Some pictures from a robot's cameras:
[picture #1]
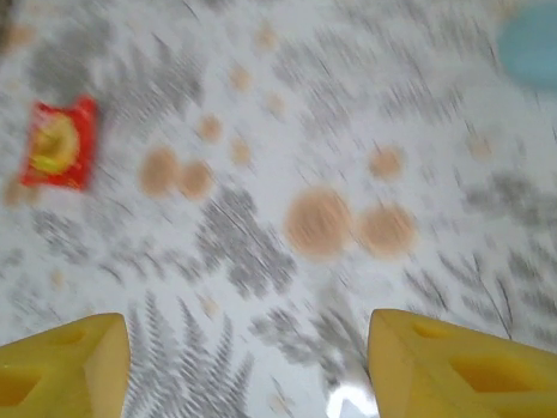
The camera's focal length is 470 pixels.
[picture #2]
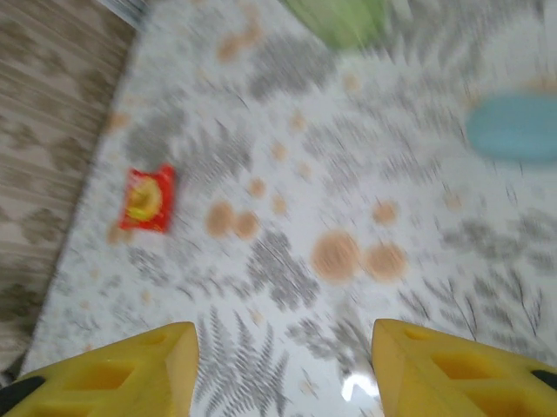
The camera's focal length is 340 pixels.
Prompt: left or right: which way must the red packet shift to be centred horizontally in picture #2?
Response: right

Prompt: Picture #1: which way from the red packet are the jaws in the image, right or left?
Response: right

